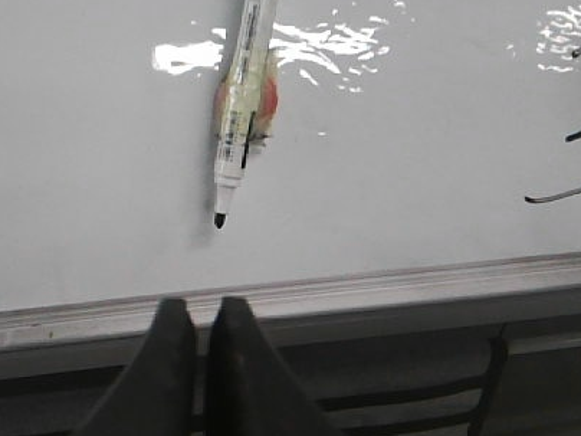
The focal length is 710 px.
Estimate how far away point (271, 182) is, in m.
0.36
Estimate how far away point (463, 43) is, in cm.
36.1
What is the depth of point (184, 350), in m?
0.10
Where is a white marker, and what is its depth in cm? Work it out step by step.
Pixel: (249, 61)
Edge pixels: (226, 79), (261, 85)
Apparent span = √((261 − 226)² + (85 − 79)²) = 36 px
Actual span ≈ 1.7 cm
Depth = focal length × actual span / apparent span = 710 × 1.7 / 36 = 33.5 cm
